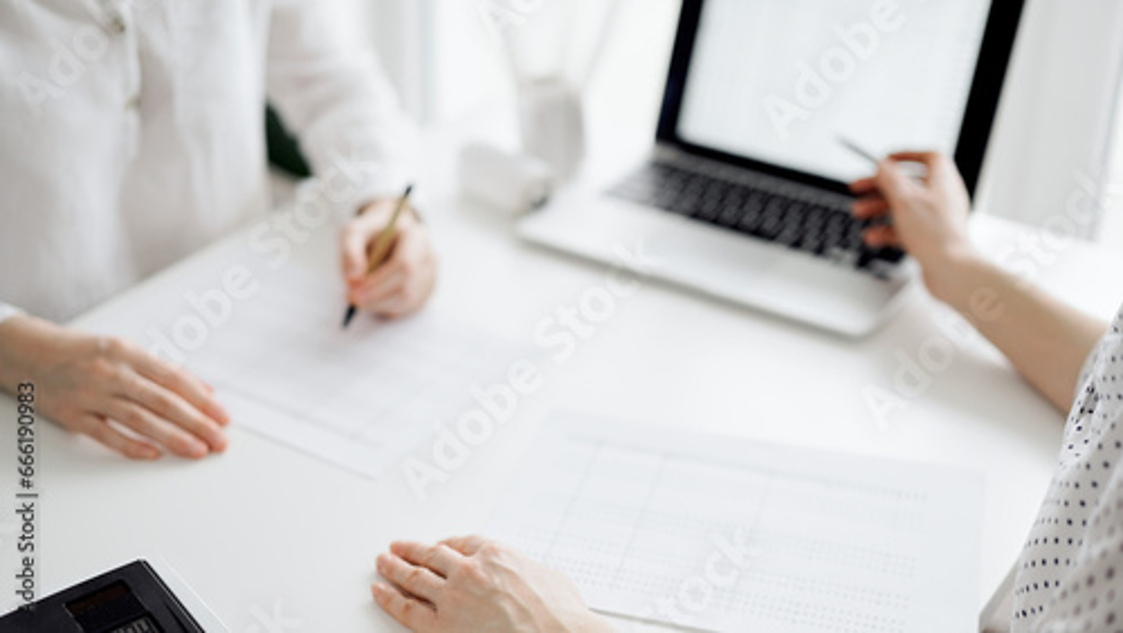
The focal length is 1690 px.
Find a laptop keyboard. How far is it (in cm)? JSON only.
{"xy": [760, 212], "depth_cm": 142.4}
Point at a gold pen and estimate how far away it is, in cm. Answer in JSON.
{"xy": [382, 248], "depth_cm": 131.2}
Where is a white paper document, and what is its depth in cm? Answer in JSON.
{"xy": [324, 362], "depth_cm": 124.5}
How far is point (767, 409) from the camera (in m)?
1.224
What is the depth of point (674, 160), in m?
1.491
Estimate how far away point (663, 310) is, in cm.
133.0
